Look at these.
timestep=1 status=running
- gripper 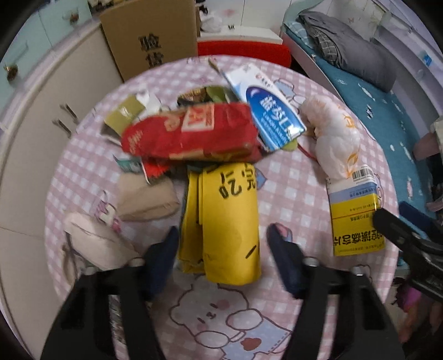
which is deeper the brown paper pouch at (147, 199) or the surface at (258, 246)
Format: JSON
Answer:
{"answer": "brown paper pouch at (147, 199)"}
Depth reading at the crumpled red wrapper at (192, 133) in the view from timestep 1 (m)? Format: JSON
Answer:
{"answer_m": 0.117}
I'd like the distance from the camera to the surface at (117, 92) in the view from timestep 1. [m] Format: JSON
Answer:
{"answer_m": 0.218}
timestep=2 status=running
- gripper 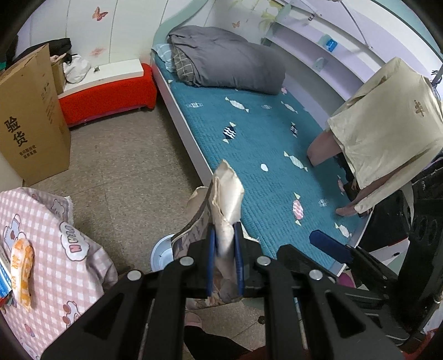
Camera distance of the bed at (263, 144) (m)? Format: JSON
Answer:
{"answer_m": 0.881}
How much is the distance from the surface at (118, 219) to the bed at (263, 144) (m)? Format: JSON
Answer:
{"answer_m": 0.917}
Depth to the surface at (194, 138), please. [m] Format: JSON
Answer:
{"answer_m": 0.772}
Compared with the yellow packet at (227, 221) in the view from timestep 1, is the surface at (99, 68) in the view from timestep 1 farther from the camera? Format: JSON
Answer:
{"answer": true}
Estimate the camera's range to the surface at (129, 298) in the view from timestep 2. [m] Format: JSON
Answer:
{"answer_m": 0.050}
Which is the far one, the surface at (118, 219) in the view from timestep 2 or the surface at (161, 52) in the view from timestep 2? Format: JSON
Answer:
{"answer": "surface at (161, 52) in the view from timestep 2"}
